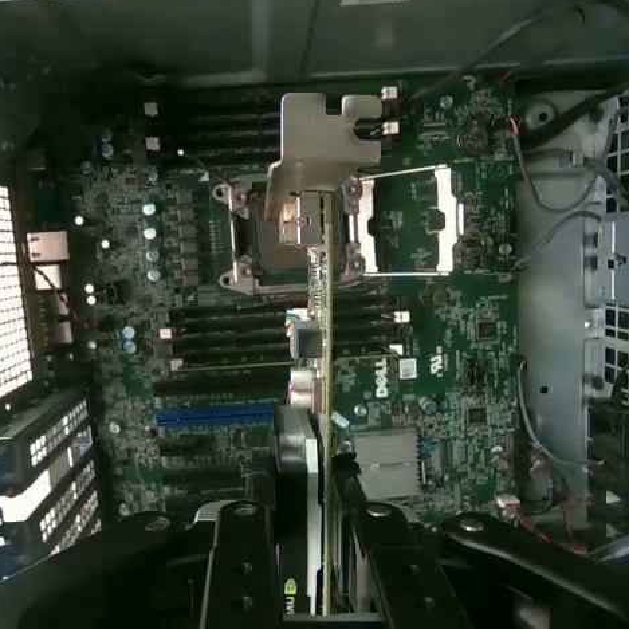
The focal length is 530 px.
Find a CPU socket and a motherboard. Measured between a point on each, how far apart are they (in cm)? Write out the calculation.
CPU socket: at (276, 259), depth: about 33.8 cm
Motherboard: at (455, 368), depth: about 35.2 cm
Gap in the image plane: about 13.9 cm
Depth gap = 35.2 - 33.8 = 1.4 cm
Distance = sqrt(gap in the image plane^2 + depth gap^2) = sqrt(13.9^2 + 1.4^2) = 14.0 cm
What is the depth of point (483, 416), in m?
0.355
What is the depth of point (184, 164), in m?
0.332
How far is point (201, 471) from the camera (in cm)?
35.7
